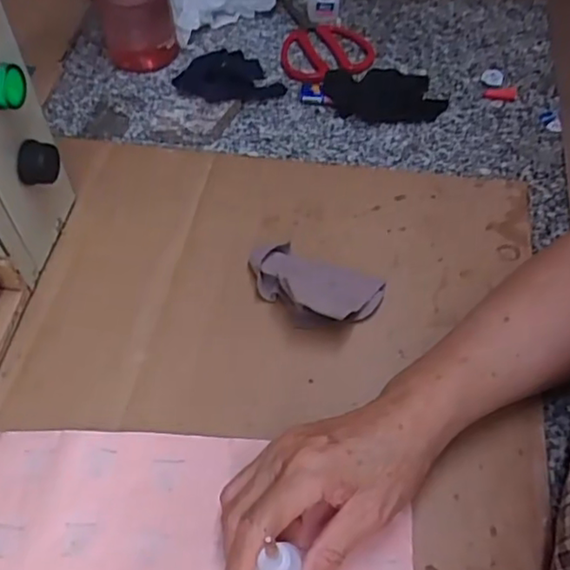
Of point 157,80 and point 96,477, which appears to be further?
point 157,80

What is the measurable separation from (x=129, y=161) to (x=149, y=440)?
0.276 m

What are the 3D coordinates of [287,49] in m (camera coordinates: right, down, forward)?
(0.002, -0.254, 0.680)

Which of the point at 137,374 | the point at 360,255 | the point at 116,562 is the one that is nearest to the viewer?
the point at 116,562

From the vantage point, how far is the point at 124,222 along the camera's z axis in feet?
1.776

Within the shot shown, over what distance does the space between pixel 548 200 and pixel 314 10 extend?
0.340 metres

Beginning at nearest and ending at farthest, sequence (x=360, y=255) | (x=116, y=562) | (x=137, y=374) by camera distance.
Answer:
(x=116, y=562), (x=137, y=374), (x=360, y=255)

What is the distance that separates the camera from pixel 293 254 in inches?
19.00

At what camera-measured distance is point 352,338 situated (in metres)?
0.449

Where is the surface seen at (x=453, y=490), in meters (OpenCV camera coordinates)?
(0.102, 0.125, 0.388)

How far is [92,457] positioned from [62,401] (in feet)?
0.155

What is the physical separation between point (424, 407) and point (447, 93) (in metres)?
0.379

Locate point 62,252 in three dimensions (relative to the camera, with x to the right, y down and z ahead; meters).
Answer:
(-0.181, -0.027, 0.517)

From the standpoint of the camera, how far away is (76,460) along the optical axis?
15.87 inches

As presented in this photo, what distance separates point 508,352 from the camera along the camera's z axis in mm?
385

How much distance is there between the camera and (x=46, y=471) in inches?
15.72

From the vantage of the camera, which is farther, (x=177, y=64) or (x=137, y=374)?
(x=177, y=64)

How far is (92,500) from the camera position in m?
0.387

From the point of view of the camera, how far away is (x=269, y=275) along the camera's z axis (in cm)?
46.0

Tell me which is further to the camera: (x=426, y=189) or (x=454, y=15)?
(x=454, y=15)

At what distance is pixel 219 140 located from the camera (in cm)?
59.1

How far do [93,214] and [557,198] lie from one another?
39.4 cm

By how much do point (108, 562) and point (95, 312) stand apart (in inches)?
7.34
